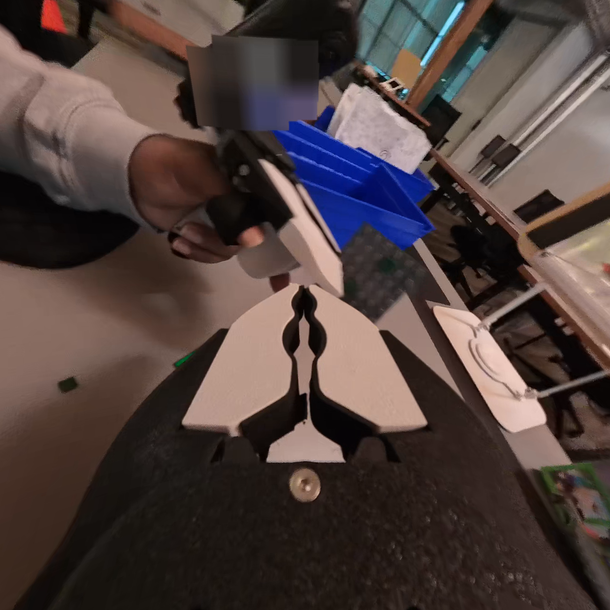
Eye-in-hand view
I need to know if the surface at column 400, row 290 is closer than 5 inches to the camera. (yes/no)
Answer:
no
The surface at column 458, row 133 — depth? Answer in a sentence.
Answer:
Along the camera's viewing axis, the surface at column 458, row 133 is 178.9 inches out.
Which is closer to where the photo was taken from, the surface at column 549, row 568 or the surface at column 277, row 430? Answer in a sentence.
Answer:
In the depth comparison of the surface at column 549, row 568 and the surface at column 277, row 430, the closer one is the surface at column 549, row 568.
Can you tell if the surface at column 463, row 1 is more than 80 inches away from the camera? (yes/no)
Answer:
yes
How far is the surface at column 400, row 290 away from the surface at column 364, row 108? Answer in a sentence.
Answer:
Measured in 3D, the distance from the surface at column 400, row 290 to the surface at column 364, row 108 is 24.1 inches.
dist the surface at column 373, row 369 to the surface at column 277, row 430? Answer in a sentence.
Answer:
The surface at column 373, row 369 and the surface at column 277, row 430 sit about 1.3 inches from each other.
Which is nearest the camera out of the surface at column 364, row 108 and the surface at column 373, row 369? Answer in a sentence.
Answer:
In the comparison between the surface at column 364, row 108 and the surface at column 373, row 369, the closer to the camera is the surface at column 373, row 369.
